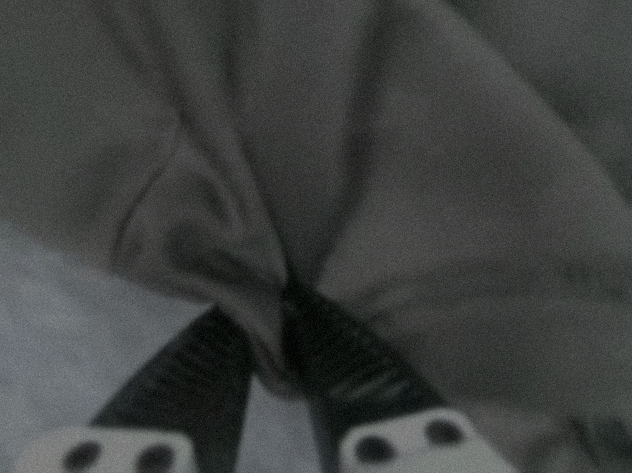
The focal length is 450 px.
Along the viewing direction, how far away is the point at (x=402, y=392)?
8.7 cm
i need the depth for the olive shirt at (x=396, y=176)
11.0 cm
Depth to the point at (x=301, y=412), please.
14.2 cm
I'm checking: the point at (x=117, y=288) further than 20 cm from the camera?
no
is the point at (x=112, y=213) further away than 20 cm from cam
no
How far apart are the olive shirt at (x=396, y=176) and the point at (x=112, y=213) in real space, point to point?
6.9 cm
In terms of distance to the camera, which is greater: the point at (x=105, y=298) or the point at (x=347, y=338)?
the point at (x=105, y=298)
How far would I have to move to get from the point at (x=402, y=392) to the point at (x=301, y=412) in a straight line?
6.4 cm
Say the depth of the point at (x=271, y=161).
10.9 cm
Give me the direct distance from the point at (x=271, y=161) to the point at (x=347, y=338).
4.6 cm
